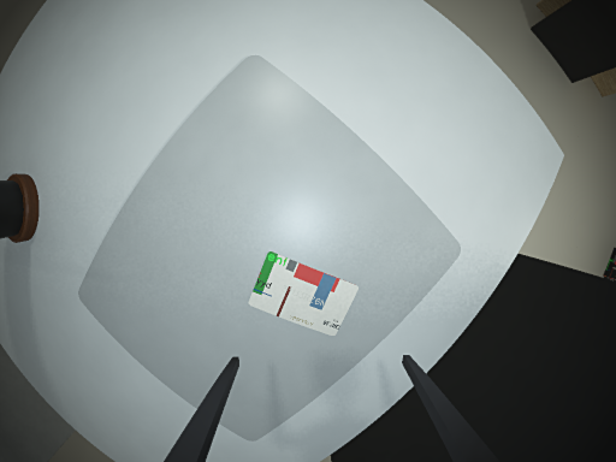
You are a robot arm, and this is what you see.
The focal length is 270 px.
The distance between the lens and the surface at x=356, y=114 is 22 cm.
The 3D distance between the card seen at x=302, y=294 and the surface at x=34, y=143 comes to 39 cm.
The camera is separated from the card seen at x=302, y=294 by 23 cm.
From where the picture was taken, the surface at x=318, y=385 is about 24 cm away.
In camera coordinates, the surface at x=34, y=143 has a depth of 21 cm.
Measured from the camera, the surface at x=104, y=335 is 24 cm away.
